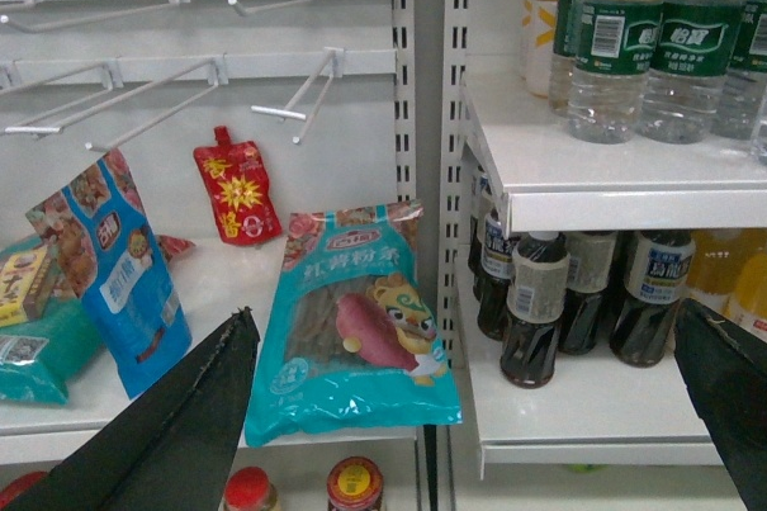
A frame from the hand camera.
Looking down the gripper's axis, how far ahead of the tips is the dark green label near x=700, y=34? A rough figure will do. about 35 centimetres
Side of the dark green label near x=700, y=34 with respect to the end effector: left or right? right
